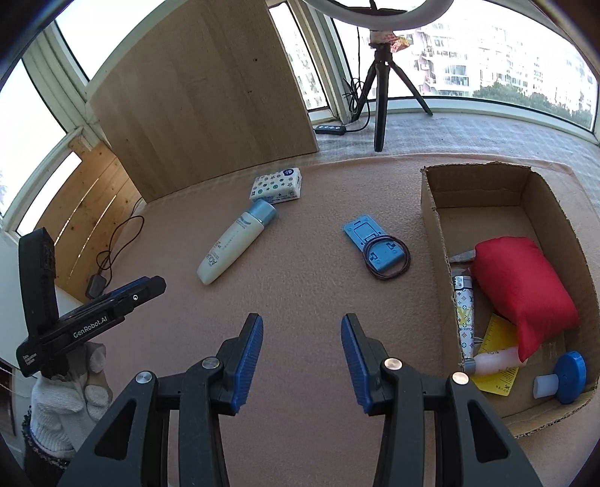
From the lens, the spot at x=359, y=297 is about 225 millimeters away.
From the camera's viewpoint, the closer of the spot at x=344, y=138 and the spot at x=411, y=197 is the spot at x=411, y=197.
Looking at the spot at x=405, y=210 and the spot at x=281, y=120, the camera sits closer to the spot at x=405, y=210.
The depth at the spot at x=144, y=136 is 406 millimeters.
The spot at x=389, y=127 has a depth from the camera of 373 millimeters.
The spot at x=281, y=120 and the spot at x=359, y=297 are 325 millimeters apart.
Measured point to point, the spot at x=405, y=210 and the spot at x=144, y=136 are 578 millimeters apart.
